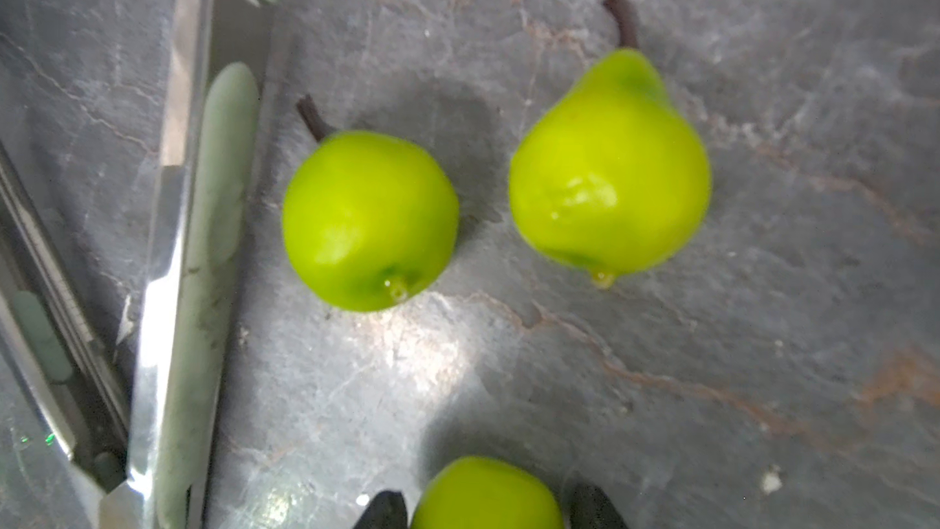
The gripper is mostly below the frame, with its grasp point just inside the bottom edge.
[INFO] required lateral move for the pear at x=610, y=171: right
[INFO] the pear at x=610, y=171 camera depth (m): 0.060
